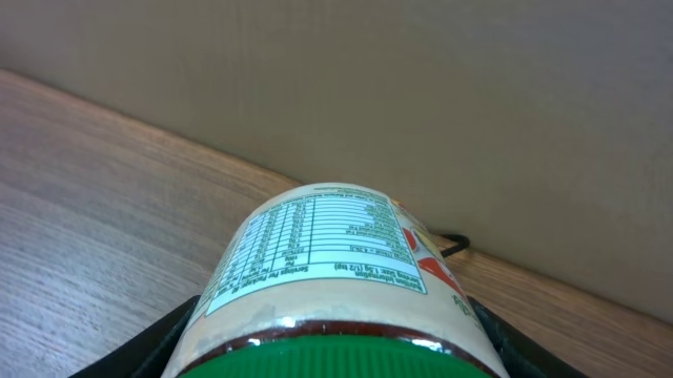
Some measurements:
* **the jar at pixel (327, 264)-to-plain wall at pixel (421, 84) depth gap (cm):** 12.2
* **the point at (467, 83) camera depth (cm):** 18.1
* **the point at (342, 268) depth (cm):** 6.8
* **the point at (633, 356) distance from viewpoint (cm):** 24.1
* **the point at (671, 97) camera depth (cm):** 15.2
* **closer one (the point at (383, 151), the point at (87, 111)):** point at (383, 151)
